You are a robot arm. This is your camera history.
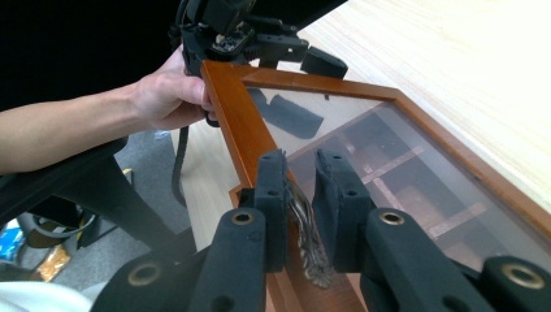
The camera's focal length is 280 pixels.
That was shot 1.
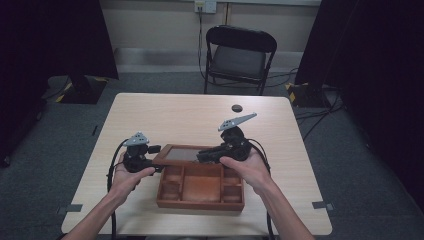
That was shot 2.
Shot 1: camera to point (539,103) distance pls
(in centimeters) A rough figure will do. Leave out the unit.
28

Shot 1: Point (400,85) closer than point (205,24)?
no

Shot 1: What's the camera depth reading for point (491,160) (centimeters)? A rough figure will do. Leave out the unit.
27

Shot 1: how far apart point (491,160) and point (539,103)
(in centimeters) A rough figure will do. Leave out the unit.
8

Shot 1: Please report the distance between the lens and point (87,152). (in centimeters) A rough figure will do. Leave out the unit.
35

